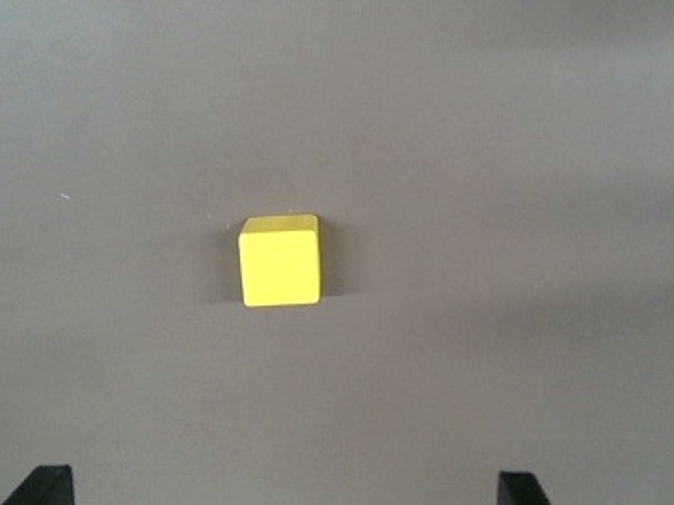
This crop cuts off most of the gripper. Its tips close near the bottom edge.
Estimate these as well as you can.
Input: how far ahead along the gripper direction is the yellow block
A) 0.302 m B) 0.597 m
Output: A)
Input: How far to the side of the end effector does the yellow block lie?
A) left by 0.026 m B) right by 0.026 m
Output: A)
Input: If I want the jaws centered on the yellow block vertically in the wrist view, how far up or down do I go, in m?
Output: up by 0.004 m
